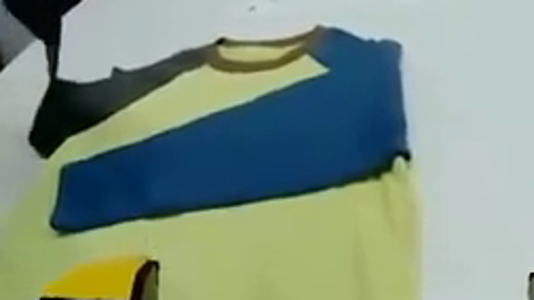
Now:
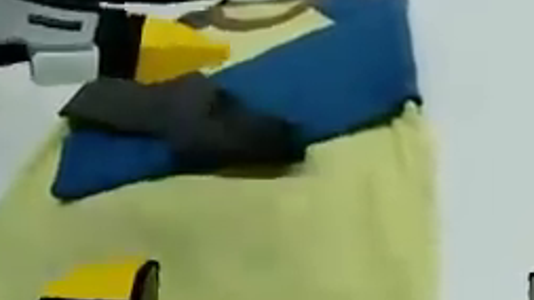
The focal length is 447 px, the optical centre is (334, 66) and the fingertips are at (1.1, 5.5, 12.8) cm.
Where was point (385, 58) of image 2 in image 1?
[376, 110]
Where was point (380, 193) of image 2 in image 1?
[368, 245]
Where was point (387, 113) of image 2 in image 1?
[377, 167]
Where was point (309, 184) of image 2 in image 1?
[299, 233]
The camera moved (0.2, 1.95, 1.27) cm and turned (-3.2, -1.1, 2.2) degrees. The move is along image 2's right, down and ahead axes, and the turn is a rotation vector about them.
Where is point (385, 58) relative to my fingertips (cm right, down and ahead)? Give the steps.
Match in image 1: (376, 110)
Lens distortion: small
With the camera's turn undone = (376, 110) rotated by (3.2, 1.1, -2.2) degrees = (386, 83)
Parallax in y = 83 - 58 = 25 px
Pixels from centre = 83 - 66 = 17 px
Depth = (focal length * move down - pixels from centre * move ahead) / parallax = (447 * 1.95 - 17 * 1.27) / 25 = (871.65 - 21.59) / 25 = 850.06 / 25 = 34.0 cm
Right of the camera = (x - centre x) * depth / focal length = (385 - 334) * 34.0 / 447 = 3.9 cm
Down from the camera = (y - centre y) * depth / focal length = (58 - 66) * 34.0 / 447 = -0.6 cm
Offset = (right, down, depth) - fingertips = (3.9, -0.6, 34.0) - (1.1, 5.5, 12.8) = (2.8, -6.1, 21.2) cm
Between the fingers? no
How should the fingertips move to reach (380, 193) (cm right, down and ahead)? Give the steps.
Match in image 1: (368, 245)
Lens distortion: too large to triangulate
Estimated depth: about 24.3 cm
Right of the camera: about 2.6 cm
Down from the camera: about 7.1 cm
Offset = (right, down, depth) - fingertips = (2.6, 7.1, 24.3) - (1.1, 5.5, 12.8) = (1.5, 1.6, 11.5) cm
Between the fingers? no
